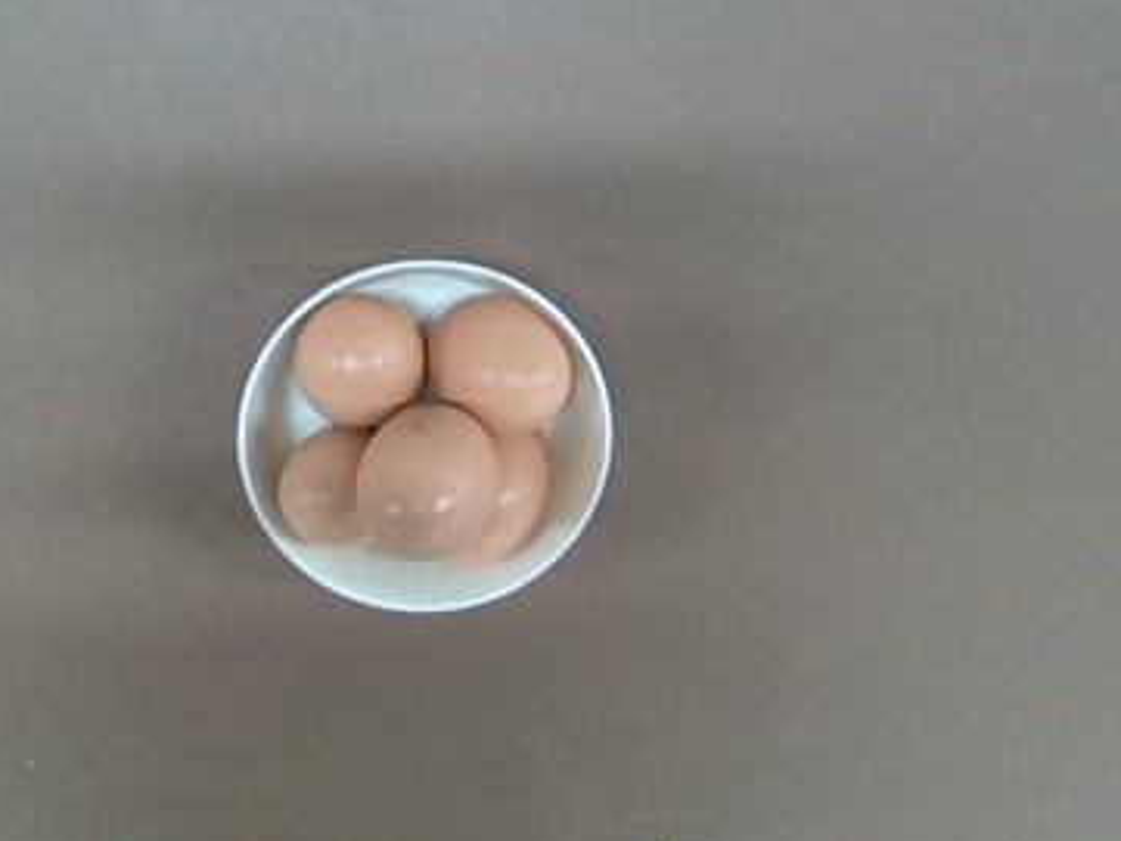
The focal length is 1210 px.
- If the white bowl seen at (274,420) were slid straight up to the top edge of the photo, would it still be in the left half?
- yes
- Is the arm more likely to bump nearby things while moving the white bowl seen at (274,420) than while moving the brown egg seen at (426,485)?
- yes
- If a report wrongly lists one of the brown egg seen at (426,485) or the white bowl seen at (274,420) as the larger, which one does it list?
- the brown egg
